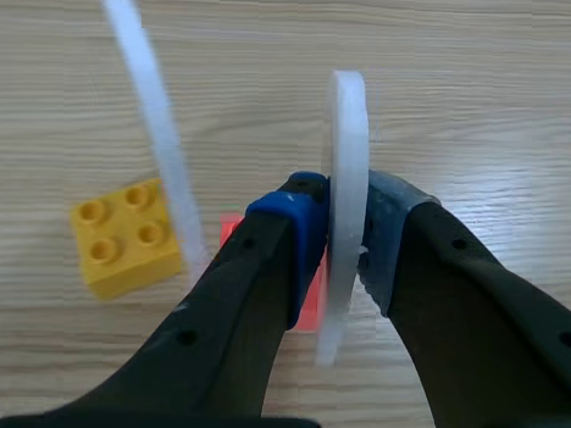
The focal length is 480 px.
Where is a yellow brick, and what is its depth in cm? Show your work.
Pixel: (125, 238)
Edges: (78, 255), (171, 226)
Apparent size = √((171 - 78)² + (255 - 226)²) = 97 px
True size ≈ 3.1 cm
Distance = focal length · true size / apparent size = 480 · 3.1 / 97 = 15.3 cm
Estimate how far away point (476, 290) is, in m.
0.094
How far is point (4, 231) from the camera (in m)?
0.178
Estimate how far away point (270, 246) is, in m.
0.108
